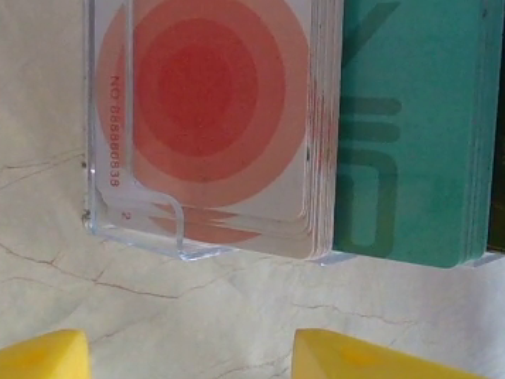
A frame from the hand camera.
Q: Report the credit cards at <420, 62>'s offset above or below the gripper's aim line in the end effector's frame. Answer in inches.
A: 1.5 in up
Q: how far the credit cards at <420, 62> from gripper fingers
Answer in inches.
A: 3.0 in
